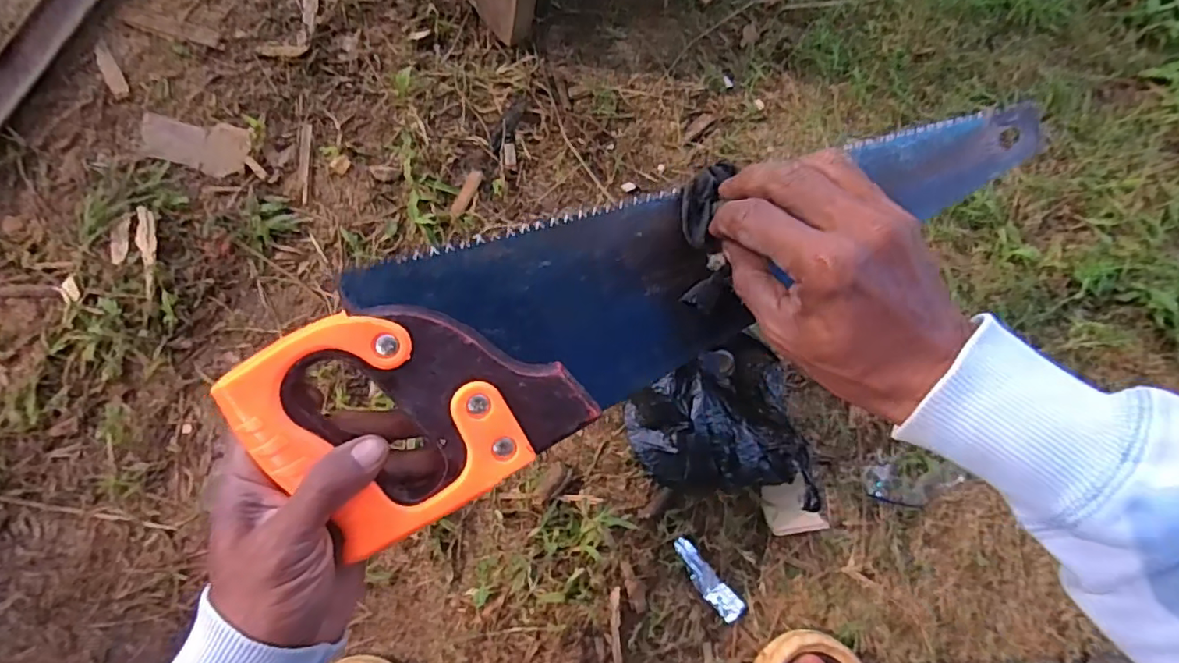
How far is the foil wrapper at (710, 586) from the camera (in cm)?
52.8
